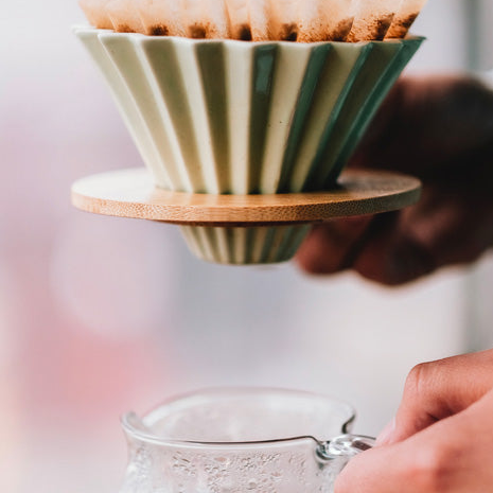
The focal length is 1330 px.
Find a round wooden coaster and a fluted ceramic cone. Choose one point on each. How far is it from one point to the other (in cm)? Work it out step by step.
Round wooden coaster: at (241, 206), depth ≈ 40.7 cm
Fluted ceramic cone: at (244, 118), depth ≈ 41.4 cm
Gap across the image ≈ 2.8 cm
Depth gap = 41.4 - 40.7 = 0.7 cm
Straight-line distance = √(gap across the image² + depth gap²) = √(2.8² + 0.7²) = 2.9 cm
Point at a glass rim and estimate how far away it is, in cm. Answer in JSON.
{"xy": [223, 392], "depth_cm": 51.7}
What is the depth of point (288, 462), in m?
0.459
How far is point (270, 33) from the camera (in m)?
0.404
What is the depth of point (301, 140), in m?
0.425
